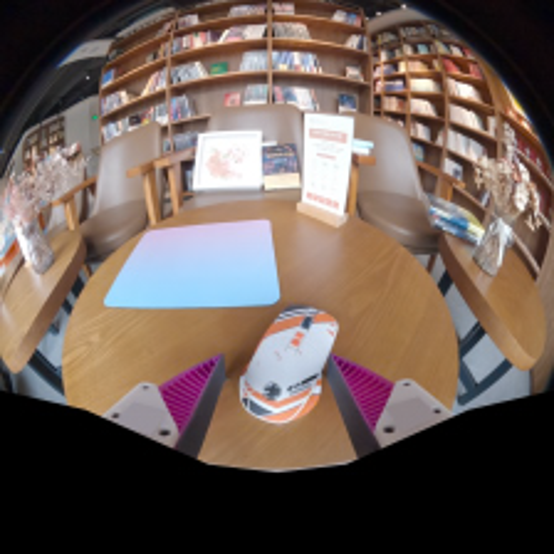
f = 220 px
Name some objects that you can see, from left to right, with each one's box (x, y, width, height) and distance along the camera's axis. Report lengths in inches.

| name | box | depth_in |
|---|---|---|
| brown leather chair | [54, 124, 109, 138] | 29.0 |
| wooden side table | [62, 200, 396, 270] | 9.1 |
| pink blue mouse pad | [104, 220, 175, 89] | 12.2 |
| brown leather chair | [181, 104, 123, 106] | 32.0 |
| white framed picture | [193, 131, 69, 59] | 31.8 |
| dark book | [262, 143, 37, 47] | 31.9 |
| white menu sign | [302, 114, 52, 101] | 12.6 |
| dark book | [339, 94, 20, 20] | 53.1 |
| brown leather chair | [354, 114, 86, 141] | 33.6 |
| dark book | [413, 143, 12, 18] | 78.0 |

